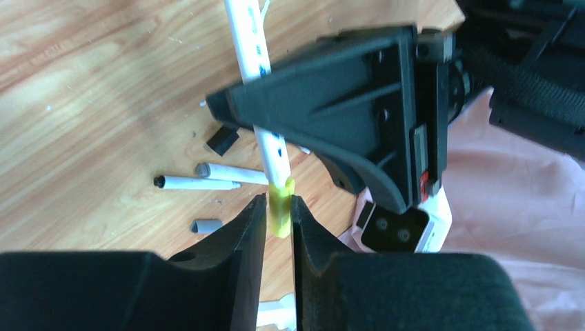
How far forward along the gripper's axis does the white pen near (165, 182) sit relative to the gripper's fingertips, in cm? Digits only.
5.1
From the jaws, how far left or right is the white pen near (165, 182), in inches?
left: 3.4
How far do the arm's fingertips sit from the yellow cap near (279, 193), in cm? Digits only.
0.9
